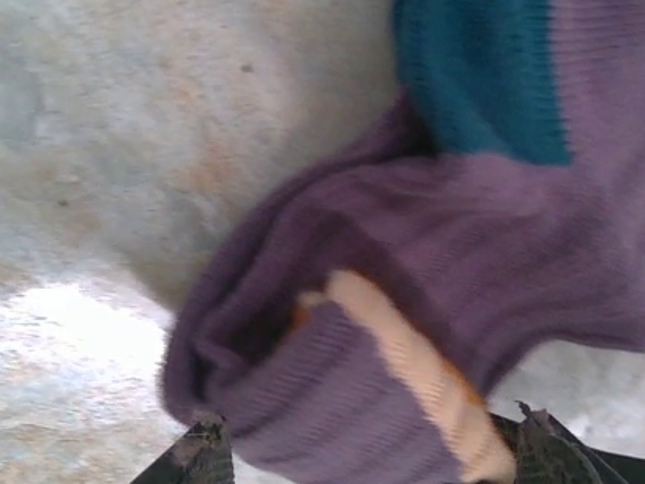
Estimate the distance that separates the purple sock at pixel column 527, row 232 and the spot at pixel column 62, row 413. In cm, please. Digits only. Answer: 10.2
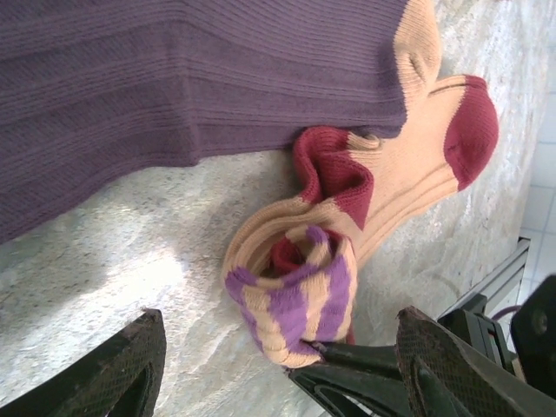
Estimate the distance that separates the spot at pixel column 194, row 296 and the tan knit sock at pixel column 408, row 187. In cm, please. Digits only. Answer: 14.5
